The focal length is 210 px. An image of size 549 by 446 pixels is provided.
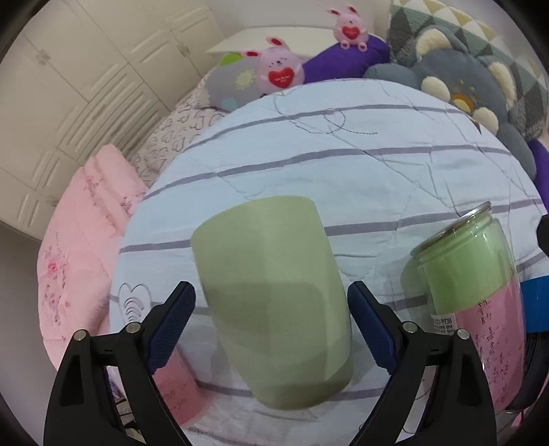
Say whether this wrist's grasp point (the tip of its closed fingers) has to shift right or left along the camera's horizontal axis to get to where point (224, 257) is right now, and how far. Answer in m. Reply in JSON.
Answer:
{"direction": "left", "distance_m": 0.020}

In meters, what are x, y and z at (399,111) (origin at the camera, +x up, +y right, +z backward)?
(0.122, 0.139, -0.170)

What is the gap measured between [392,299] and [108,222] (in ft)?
2.507

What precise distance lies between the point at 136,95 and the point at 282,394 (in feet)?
5.895

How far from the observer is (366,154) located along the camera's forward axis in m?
0.165

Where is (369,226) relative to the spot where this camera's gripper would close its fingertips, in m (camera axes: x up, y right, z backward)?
(0.035, 0.075, -0.015)

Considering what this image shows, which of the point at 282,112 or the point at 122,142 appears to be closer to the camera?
the point at 282,112

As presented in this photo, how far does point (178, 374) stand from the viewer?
0.120 metres

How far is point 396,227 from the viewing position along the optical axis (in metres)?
0.139

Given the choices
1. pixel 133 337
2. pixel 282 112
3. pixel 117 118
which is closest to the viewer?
pixel 133 337

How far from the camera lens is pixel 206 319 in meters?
0.155

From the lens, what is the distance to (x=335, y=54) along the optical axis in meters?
0.446

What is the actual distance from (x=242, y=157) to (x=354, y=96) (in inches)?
5.73

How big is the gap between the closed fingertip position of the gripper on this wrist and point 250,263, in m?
0.048

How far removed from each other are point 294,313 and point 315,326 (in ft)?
0.039

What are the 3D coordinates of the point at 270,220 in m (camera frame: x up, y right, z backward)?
(0.002, 0.000, -0.091)

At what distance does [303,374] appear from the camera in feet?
0.255

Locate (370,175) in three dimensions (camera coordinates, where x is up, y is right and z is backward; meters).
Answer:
(0.042, 0.083, -0.158)

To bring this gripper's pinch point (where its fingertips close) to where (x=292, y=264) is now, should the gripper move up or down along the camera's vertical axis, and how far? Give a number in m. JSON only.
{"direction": "up", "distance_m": 0.019}

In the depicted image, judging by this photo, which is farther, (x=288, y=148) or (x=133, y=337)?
(x=288, y=148)

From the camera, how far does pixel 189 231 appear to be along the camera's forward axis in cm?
19.0

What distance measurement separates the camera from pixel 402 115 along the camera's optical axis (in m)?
0.168

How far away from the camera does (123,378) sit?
4.0cm

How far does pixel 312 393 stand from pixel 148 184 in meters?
1.065

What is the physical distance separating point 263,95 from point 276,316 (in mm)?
517

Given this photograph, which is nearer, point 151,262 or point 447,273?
point 447,273

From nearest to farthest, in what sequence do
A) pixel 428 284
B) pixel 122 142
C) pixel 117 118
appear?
pixel 428 284 < pixel 117 118 < pixel 122 142
